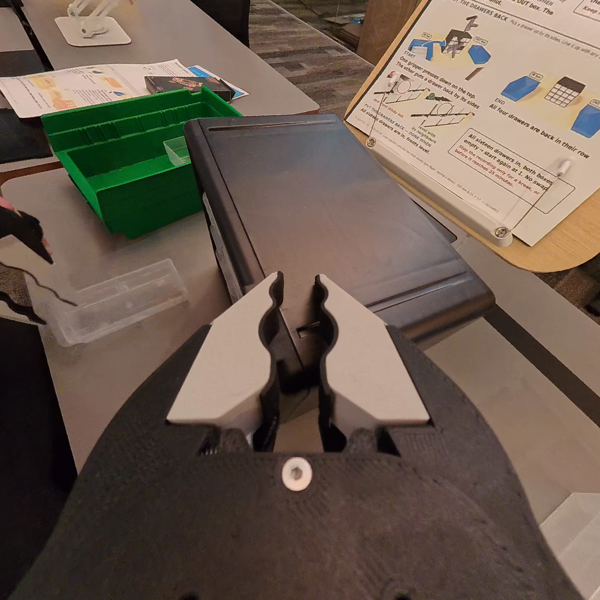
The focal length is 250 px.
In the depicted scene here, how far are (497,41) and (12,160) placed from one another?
773 mm

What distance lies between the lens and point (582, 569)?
8.41 inches

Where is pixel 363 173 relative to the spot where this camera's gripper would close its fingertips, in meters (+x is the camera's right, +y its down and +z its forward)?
(0.056, -0.096, 0.070)

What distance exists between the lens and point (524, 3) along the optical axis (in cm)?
26.9

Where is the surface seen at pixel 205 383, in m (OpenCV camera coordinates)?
(-0.027, 0.024, 0.072)

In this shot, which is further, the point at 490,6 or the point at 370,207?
the point at 490,6

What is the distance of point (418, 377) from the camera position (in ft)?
0.245

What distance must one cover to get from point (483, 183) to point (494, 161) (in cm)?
2.5

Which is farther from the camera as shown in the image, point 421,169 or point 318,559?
point 421,169

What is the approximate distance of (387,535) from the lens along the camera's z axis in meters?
0.042

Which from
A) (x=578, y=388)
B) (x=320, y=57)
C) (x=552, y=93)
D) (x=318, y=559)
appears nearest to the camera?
(x=318, y=559)

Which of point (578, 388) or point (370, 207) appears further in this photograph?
point (578, 388)

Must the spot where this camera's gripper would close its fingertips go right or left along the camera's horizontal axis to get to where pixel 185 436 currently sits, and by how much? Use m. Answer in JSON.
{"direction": "left", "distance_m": 0.027}

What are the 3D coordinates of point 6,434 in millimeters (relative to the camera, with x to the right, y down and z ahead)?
(-318, 146, 272)

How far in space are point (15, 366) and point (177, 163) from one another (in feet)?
1.350

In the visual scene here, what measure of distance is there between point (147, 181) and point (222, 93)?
0.465 metres

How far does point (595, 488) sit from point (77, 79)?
1.168 metres

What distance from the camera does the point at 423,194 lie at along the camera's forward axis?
0.314m

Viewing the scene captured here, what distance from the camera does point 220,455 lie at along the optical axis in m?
0.052

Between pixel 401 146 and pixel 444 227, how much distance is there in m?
0.280

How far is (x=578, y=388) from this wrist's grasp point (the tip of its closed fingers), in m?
0.506

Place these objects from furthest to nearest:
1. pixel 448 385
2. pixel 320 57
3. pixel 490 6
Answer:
pixel 320 57, pixel 490 6, pixel 448 385

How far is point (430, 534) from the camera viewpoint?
4.2 cm

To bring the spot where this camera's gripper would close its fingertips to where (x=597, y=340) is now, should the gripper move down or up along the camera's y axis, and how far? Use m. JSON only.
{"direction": "down", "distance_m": 0.084}

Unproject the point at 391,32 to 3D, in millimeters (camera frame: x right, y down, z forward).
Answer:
(902, -2629, 2476)

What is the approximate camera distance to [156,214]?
16.25 inches

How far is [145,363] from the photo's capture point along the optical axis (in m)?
0.325
